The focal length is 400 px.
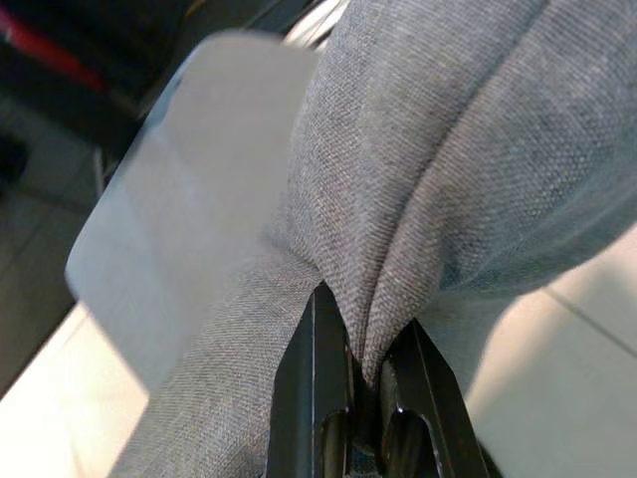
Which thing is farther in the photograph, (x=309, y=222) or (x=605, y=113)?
(x=309, y=222)

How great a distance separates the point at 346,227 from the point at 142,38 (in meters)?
0.90

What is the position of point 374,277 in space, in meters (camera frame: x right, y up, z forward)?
(0.010, -0.008, 0.073)

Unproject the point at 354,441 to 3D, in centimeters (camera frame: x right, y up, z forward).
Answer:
(0.7, -3.8, 7.4)

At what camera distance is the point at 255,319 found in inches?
4.74

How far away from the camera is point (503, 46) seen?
0.07 m

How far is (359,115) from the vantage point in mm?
82

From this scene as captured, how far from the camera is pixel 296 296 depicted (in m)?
0.11

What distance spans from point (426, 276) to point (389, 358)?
0.02m

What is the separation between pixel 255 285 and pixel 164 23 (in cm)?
86.4

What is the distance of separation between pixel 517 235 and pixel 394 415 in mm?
38

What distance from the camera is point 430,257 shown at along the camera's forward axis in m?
0.07

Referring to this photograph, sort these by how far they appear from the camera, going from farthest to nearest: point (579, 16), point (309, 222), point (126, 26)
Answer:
point (126, 26) > point (309, 222) > point (579, 16)

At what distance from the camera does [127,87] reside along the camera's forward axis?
31.64 inches

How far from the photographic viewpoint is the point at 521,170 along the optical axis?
6.6 centimetres

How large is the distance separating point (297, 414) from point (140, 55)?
0.91m

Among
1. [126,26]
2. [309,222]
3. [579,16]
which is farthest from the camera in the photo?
[126,26]

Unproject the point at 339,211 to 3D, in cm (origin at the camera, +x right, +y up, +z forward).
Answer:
(0.4, 0.4, 8.2)

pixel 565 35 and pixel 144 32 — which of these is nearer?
pixel 565 35

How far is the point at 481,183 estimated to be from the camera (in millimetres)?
67

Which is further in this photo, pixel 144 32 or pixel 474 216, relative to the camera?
pixel 144 32

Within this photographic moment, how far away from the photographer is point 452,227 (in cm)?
7.0
